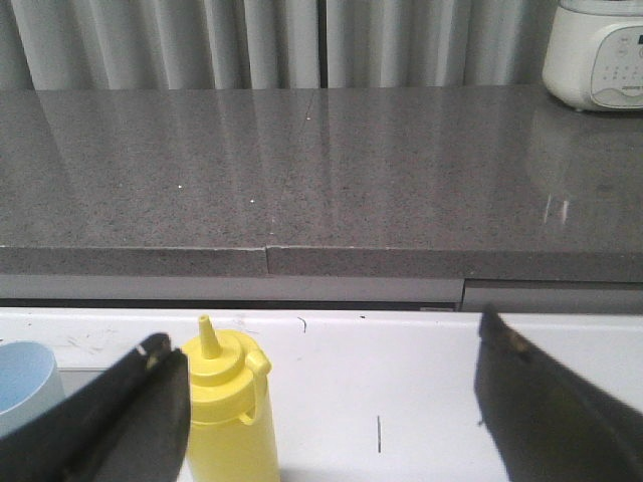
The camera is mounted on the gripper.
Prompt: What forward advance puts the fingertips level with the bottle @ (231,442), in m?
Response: Looks like 0.147 m.

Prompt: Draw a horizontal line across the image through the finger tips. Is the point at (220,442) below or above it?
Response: In the image, the point at (220,442) is below the finger tips.

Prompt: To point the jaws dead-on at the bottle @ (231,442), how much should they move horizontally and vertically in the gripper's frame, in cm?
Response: Move 5.9 cm left and 16.3 cm down.

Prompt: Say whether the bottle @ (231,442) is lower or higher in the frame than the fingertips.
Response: In the frame, the bottle @ (231,442) appears lower than the fingertips.

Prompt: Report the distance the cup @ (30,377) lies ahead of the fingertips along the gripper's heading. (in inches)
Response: Something like 9.0 in.

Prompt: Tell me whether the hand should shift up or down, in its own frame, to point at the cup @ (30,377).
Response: Shift down.

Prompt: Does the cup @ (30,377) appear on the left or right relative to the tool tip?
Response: Left.

